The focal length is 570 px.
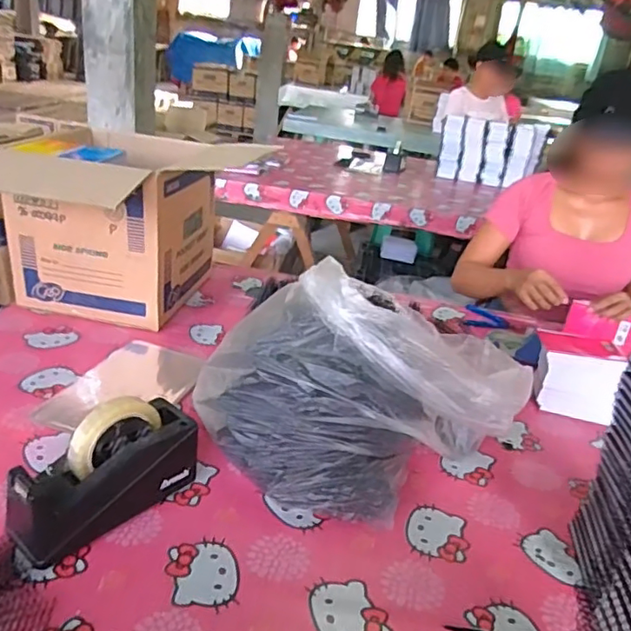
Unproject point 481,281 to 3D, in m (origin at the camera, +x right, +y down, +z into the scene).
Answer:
(0.397, -0.082, 1.366)

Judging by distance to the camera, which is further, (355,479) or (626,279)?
(626,279)

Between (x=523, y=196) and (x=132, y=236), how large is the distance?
927mm

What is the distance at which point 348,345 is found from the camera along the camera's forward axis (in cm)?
70.0

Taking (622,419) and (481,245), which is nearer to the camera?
(622,419)

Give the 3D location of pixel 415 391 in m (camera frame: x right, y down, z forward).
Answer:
(0.123, 0.093, 0.699)

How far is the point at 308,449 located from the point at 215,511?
13.4cm

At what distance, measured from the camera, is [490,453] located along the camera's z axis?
2.813ft

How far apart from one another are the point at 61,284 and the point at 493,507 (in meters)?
0.84

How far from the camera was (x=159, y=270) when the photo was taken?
102.5cm

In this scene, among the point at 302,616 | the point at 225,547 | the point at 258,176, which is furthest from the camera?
the point at 258,176

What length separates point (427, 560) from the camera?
2.148 feet

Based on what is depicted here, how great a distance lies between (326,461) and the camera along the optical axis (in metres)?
0.69

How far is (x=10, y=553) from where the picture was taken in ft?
1.97

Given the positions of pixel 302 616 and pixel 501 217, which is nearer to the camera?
pixel 302 616

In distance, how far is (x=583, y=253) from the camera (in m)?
1.37

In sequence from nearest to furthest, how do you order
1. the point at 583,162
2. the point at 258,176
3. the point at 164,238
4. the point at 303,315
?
the point at 303,315 < the point at 164,238 < the point at 583,162 < the point at 258,176

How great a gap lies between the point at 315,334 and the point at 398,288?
2.04m

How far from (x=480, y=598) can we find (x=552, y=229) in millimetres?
994

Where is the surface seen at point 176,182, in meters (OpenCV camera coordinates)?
(-0.249, -0.238, 1.017)

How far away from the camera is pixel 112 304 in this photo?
1.10m

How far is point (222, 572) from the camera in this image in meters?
0.61

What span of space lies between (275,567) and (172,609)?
0.377 ft
